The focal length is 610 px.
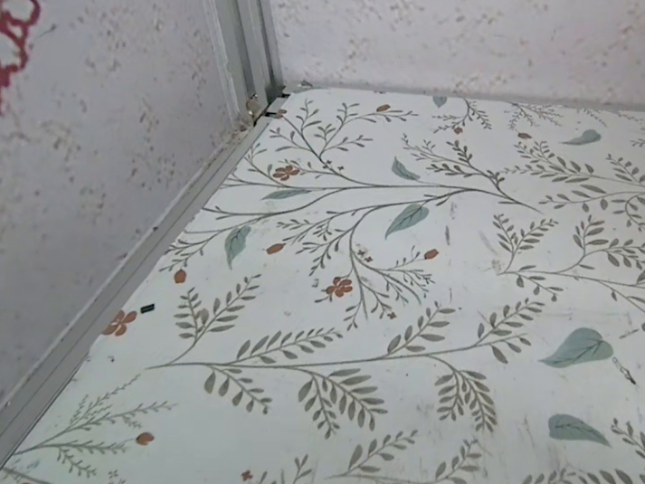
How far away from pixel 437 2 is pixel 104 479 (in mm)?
364

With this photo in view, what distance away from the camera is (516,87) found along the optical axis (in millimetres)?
460

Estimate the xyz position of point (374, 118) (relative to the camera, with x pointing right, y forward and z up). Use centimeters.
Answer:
(3.8, 43.1, 8.3)

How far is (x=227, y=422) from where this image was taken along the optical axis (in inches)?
10.26

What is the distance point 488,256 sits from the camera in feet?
1.011

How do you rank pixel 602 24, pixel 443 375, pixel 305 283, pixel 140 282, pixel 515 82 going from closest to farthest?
1. pixel 443 375
2. pixel 305 283
3. pixel 140 282
4. pixel 602 24
5. pixel 515 82

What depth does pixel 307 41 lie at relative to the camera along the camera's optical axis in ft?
1.673

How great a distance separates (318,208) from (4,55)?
0.173 meters

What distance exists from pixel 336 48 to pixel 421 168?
173 millimetres

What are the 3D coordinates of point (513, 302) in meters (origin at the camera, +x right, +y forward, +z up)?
(0.092, 0.283, -0.027)

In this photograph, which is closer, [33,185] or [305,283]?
[305,283]

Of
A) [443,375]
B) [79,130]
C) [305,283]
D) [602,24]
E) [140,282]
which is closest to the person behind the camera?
[443,375]

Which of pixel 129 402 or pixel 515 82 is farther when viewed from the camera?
pixel 515 82

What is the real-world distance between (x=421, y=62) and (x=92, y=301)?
11.31 inches

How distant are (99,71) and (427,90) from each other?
244 mm

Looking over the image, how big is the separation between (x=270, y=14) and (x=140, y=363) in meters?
0.315

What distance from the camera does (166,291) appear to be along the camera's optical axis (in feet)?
1.070

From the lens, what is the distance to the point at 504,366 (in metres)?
0.256

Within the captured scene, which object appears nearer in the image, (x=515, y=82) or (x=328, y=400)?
(x=328, y=400)

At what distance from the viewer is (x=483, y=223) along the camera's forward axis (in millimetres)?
328

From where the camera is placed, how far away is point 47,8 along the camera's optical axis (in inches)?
13.57

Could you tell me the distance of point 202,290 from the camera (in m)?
0.322

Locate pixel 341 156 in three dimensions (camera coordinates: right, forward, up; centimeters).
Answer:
(1.4, 40.1, 5.3)
